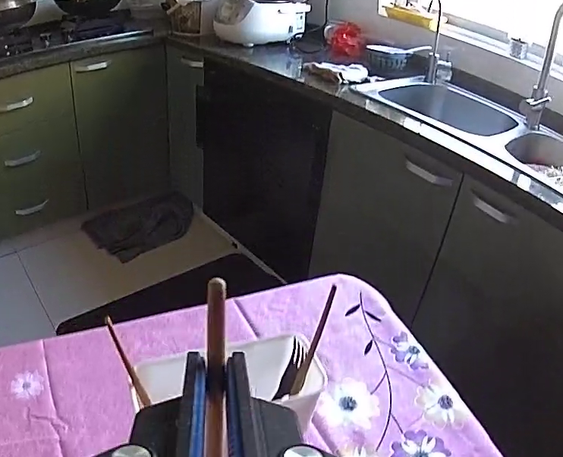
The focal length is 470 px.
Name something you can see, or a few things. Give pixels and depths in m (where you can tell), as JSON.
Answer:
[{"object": "brown chopstick", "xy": [215, 402]}, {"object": "dark fork", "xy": [294, 364], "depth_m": 0.380}]

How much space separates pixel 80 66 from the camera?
1.525 m

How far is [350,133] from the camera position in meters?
1.165

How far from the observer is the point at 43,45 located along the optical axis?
1492mm

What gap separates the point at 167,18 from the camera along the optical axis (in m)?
1.893

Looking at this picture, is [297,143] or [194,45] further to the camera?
[194,45]

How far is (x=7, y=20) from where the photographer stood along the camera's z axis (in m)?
1.386

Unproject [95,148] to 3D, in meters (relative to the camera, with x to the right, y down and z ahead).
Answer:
(-0.735, -0.331, 1.749)

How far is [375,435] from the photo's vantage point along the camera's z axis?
47.3cm

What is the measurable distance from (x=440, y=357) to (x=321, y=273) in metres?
0.469

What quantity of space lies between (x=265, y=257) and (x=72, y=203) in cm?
84.3

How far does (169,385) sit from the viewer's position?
0.337 meters

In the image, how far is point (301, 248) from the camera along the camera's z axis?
148.8 cm

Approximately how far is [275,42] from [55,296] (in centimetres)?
123.6

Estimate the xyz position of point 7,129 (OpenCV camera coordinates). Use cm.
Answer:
(-97.0, -37.3, 144.9)

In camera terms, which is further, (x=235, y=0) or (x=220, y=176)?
(x=220, y=176)

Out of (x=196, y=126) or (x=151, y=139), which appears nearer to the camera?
(x=196, y=126)

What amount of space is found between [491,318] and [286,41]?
117.8cm
